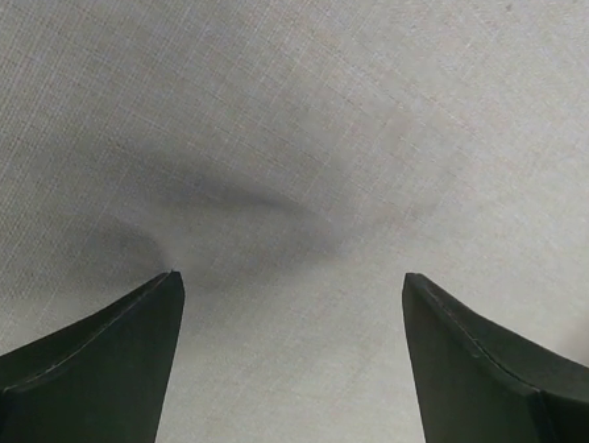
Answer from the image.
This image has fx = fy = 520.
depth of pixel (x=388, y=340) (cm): 20.7
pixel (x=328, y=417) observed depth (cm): 21.6
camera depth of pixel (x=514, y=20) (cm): 16.0
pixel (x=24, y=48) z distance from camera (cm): 11.9
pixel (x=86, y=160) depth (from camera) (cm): 13.6
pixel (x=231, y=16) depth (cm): 13.1
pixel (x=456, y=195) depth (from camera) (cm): 18.5
